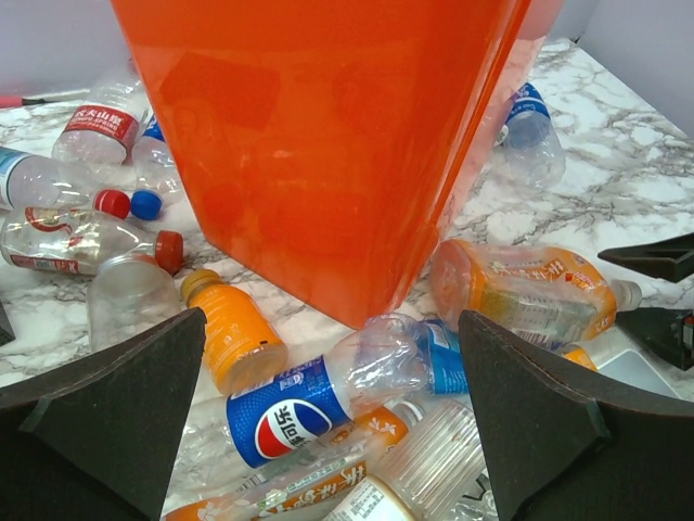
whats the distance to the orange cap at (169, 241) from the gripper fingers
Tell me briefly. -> Approximately 31.3 centimetres.
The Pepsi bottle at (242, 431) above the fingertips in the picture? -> No.
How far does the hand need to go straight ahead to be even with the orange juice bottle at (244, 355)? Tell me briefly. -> Close to 7.3 centimetres.
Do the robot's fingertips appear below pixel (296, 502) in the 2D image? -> No.
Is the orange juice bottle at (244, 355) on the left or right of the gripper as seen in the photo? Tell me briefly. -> Left, that's it.
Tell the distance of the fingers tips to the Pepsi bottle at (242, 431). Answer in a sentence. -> The fingertips are 17.5 centimetres from the Pepsi bottle at (242, 431).
